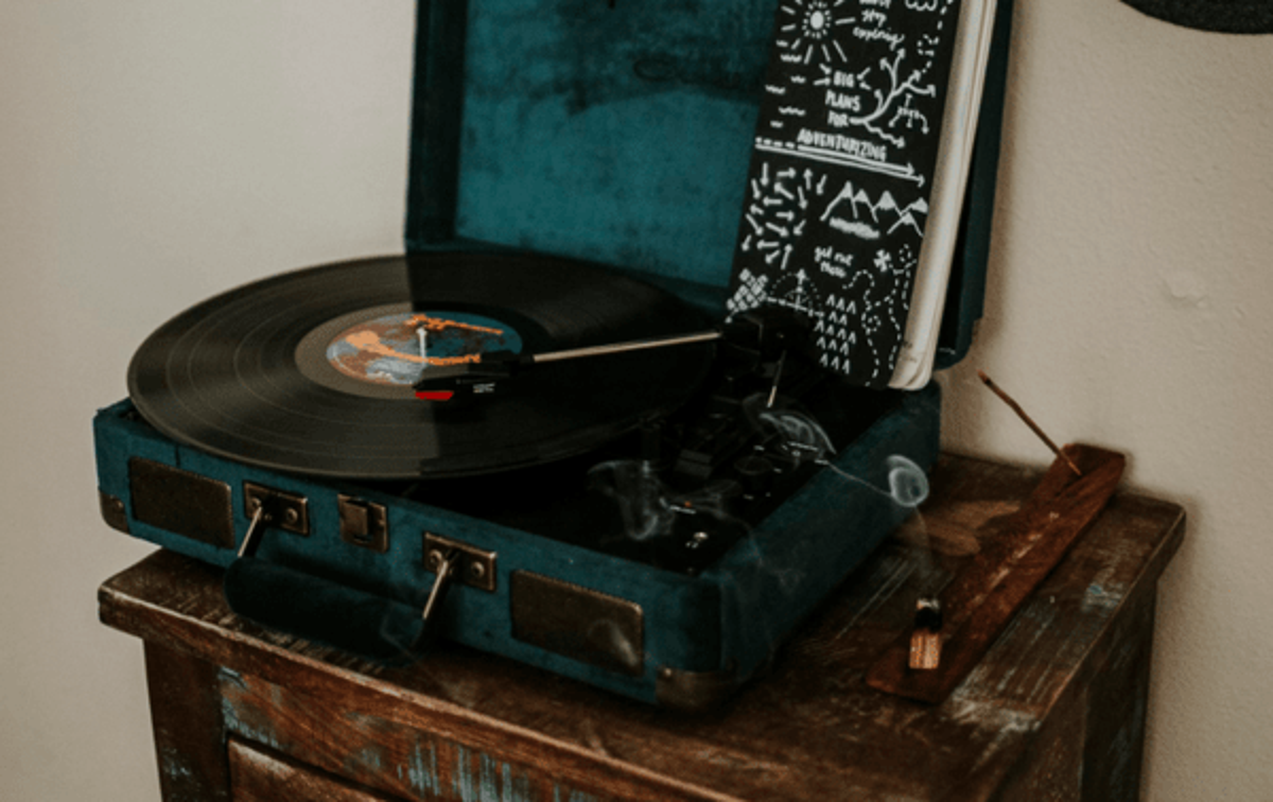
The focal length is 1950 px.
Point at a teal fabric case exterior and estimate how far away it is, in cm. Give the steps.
Location: (667, 603)
Endpoints: (126, 527), (845, 571)
Size in the image = sqrt((845 - 126)^2 + (571 - 527)^2) = 720 px
True size: about 34.1 cm
Distance = focal length * true size / size in the image = 1950 * 34.1 / 720 = 92.4 cm
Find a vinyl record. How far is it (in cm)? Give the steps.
Location: (370, 359)
Endpoints: (128, 380), (709, 346)
Size in the image = sqrt((709 - 128)^2 + (380 - 346)^2) = 582 px
True size: about 30.8 cm
Distance = focal length * true size / size in the image = 1950 * 30.8 / 582 = 103.2 cm
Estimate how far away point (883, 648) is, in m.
0.95
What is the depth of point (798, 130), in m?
1.07
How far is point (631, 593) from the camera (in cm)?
87.1
